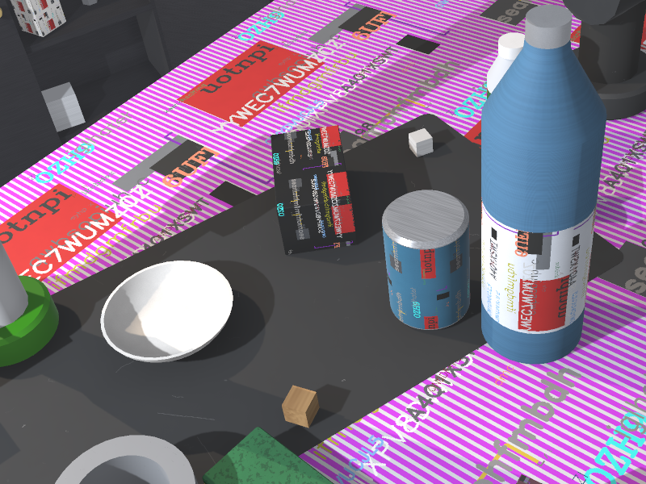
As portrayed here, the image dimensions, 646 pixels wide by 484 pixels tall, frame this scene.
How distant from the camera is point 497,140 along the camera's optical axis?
648mm

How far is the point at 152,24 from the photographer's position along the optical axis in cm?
211.3

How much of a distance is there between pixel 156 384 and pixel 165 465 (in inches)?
5.21

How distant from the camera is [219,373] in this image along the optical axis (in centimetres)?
82.1

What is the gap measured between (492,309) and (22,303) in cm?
43.1

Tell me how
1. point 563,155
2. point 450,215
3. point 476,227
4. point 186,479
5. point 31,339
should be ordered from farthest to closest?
point 476,227, point 31,339, point 450,215, point 186,479, point 563,155

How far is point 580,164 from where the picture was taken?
644mm

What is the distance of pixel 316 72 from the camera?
116.1 cm

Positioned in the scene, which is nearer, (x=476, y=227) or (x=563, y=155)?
(x=563, y=155)

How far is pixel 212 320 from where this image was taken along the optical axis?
86.1cm

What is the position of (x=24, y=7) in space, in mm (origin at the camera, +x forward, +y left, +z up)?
(1946, 633, 498)

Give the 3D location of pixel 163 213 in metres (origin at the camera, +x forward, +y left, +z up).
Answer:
(0.994, 0.173, 0.031)

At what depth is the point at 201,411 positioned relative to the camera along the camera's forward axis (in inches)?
31.22

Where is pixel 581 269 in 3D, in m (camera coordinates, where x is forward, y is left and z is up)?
(0.726, -0.205, -0.021)

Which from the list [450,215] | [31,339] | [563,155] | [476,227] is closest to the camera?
[563,155]

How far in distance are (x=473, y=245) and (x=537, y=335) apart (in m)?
0.161

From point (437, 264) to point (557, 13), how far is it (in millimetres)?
242

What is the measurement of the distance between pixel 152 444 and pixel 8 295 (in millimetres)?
222

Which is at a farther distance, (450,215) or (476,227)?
(476,227)

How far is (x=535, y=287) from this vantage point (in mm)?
723

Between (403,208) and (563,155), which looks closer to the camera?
(563,155)

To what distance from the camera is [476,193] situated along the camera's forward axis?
3.141 ft

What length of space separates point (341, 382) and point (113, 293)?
0.239m
